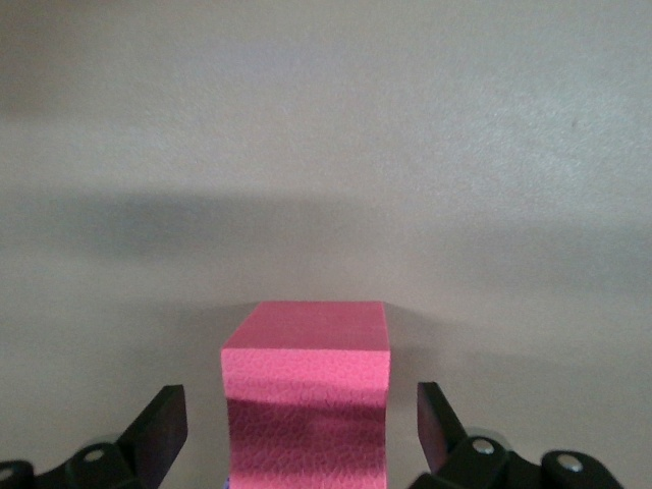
### Where does the deep pink block at [307, 364] sit laterally compared with the fingertips? Roughly is fine.
3 millimeters to the right.

### Please tell me if, in the camera image, the end effector must shift up or down to be aimed at the deep pink block at [307, 364].
A: down
B: up
B

